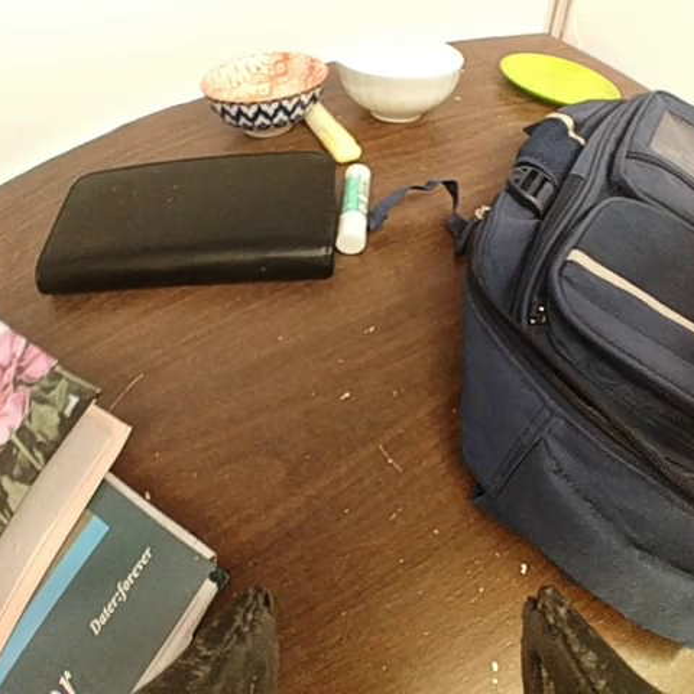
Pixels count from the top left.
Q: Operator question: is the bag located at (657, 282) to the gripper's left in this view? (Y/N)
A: N
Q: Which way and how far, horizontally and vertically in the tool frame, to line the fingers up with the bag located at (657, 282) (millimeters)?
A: right: 145 millimeters; up: 27 millimeters
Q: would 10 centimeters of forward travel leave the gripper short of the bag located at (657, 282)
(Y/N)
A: Y
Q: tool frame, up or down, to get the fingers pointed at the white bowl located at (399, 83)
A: up
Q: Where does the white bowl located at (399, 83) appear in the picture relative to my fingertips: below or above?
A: above
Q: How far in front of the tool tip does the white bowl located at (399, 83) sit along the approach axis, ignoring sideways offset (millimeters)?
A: 372 millimeters
